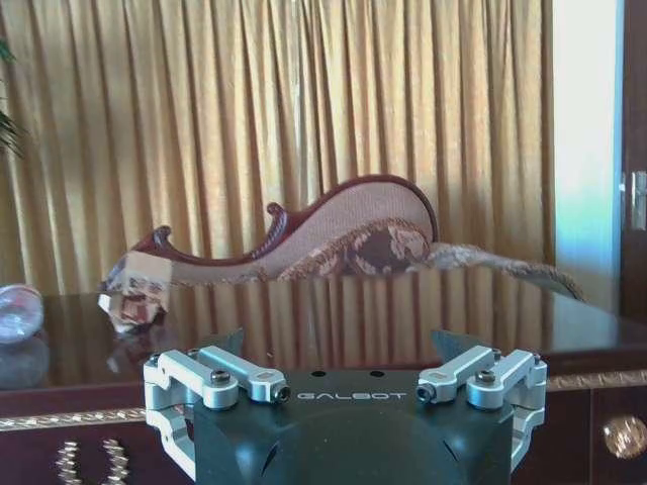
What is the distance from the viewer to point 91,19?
7.635ft

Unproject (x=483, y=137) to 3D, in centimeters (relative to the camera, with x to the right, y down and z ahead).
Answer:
(105.2, -68.5, 251.5)

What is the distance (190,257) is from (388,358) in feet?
5.62

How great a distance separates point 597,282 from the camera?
1856 millimetres

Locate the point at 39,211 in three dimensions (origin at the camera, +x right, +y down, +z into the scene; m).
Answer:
(-1.734, -0.207, 2.435)

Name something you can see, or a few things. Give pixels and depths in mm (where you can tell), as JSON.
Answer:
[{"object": "table", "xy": [404, 323], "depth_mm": 509}, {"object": "wrapper", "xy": [135, 294]}]

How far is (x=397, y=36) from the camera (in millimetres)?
2445

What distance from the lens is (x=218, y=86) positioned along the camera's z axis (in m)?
2.40

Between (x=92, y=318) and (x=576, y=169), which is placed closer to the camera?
(x=92, y=318)

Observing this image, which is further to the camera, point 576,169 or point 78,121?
point 78,121

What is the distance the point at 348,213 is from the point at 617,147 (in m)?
1.19

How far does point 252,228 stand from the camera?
2508mm

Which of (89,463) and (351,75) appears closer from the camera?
(89,463)

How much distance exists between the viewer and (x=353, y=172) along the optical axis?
2.52 meters

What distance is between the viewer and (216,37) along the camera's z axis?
2377 mm

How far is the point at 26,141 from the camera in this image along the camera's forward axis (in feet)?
7.81

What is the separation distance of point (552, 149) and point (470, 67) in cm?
73.2

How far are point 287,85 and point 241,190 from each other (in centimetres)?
70.4
